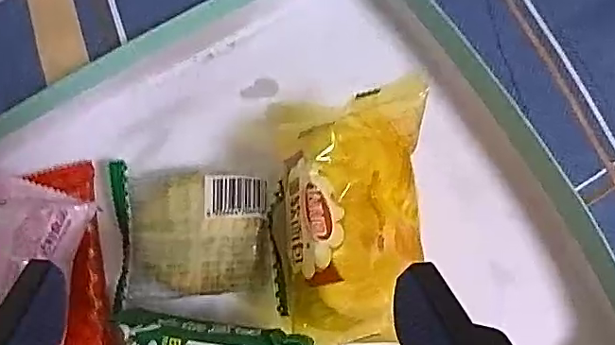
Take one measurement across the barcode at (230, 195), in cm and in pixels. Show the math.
True size ≈ 2.5 cm
Edges: (206, 196), (267, 194)
Size in pixels = √((267 − 206)² + (196 − 194)²) = 61 px
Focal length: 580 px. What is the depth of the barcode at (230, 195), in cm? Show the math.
Depth = focal length × true size / size in pixels = 580 × 2.5 / 61 = 23.8 cm
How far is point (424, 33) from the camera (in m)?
0.258
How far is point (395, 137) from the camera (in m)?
0.206
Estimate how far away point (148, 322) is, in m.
0.205
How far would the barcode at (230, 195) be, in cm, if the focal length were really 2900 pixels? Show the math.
Depth = focal length × true size / size in pixels = 2900 × 2.5 / 61 = 118.9 cm
